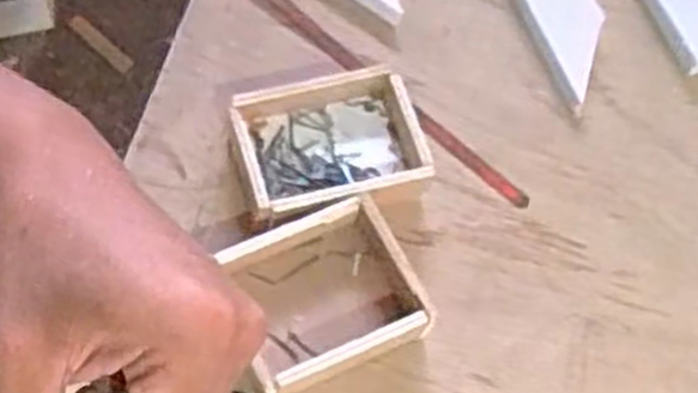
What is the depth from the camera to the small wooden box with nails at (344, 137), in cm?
69.9
